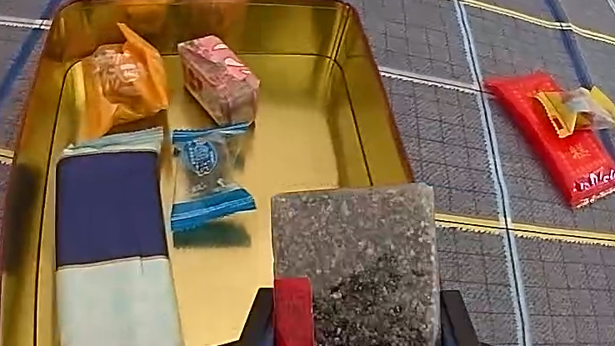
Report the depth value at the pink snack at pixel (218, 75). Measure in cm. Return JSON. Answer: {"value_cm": 25.9}
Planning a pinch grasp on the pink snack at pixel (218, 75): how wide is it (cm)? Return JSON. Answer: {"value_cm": 3.2}
